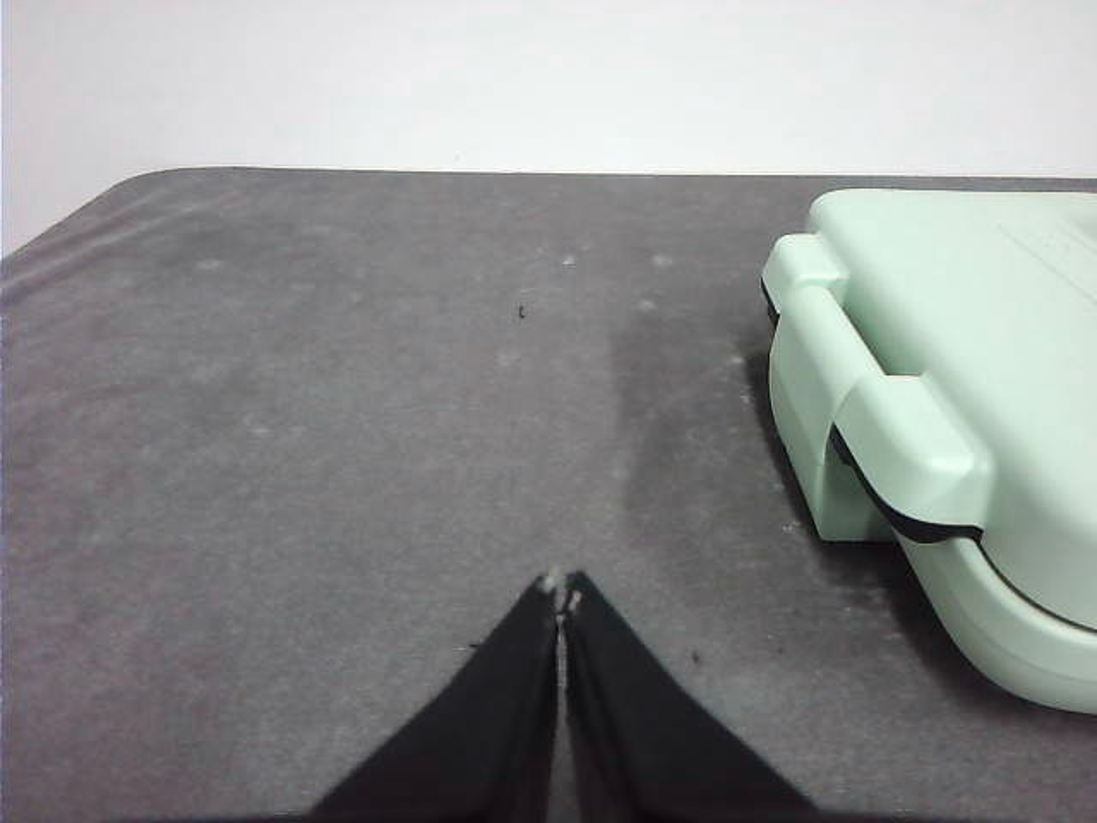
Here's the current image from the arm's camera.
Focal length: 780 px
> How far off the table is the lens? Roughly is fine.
21 centimetres
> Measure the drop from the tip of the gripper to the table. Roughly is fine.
11 centimetres
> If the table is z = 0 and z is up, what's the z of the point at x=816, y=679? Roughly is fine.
0 centimetres
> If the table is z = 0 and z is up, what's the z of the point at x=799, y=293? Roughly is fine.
7 centimetres
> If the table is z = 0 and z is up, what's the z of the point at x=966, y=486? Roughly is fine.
7 centimetres
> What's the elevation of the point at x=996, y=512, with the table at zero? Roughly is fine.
7 centimetres
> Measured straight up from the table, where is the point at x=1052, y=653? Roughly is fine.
4 centimetres
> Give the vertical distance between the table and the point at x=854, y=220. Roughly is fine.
9 centimetres
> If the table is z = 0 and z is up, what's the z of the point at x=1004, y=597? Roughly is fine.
5 centimetres
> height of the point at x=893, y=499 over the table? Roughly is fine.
6 centimetres
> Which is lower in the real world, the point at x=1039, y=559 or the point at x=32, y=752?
the point at x=32, y=752
